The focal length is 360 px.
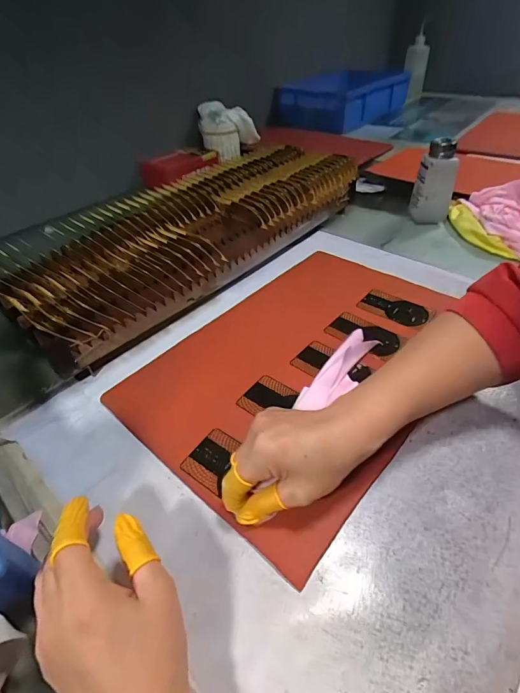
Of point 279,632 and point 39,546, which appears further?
point 39,546

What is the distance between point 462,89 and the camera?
4.343 feet

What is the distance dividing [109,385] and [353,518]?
276 mm

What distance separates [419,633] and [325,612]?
0.192ft

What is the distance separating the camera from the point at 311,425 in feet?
0.846

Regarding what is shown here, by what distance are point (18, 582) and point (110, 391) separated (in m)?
0.195

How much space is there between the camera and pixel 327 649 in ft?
0.735

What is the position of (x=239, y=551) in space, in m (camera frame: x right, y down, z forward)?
(-0.015, 0.152, 0.267)

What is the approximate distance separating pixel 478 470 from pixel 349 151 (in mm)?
940

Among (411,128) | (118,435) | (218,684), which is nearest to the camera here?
(218,684)

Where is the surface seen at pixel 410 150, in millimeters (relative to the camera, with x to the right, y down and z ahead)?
(361, -473, 872)

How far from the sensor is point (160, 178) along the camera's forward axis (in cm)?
84.2

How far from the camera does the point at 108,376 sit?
40.3cm

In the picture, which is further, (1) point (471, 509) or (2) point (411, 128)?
(2) point (411, 128)

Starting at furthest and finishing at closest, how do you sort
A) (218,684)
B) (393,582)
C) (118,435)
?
(118,435), (393,582), (218,684)

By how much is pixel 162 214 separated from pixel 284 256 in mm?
195

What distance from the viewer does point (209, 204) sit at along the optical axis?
1.814 feet

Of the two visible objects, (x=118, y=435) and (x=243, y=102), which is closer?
(x=118, y=435)

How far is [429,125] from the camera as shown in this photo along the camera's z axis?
1.070m

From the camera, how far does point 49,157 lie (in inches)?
41.89

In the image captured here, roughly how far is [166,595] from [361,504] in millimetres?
158

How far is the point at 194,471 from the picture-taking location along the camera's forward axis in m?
0.308

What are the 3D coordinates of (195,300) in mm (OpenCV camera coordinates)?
(-85, -61, 478)
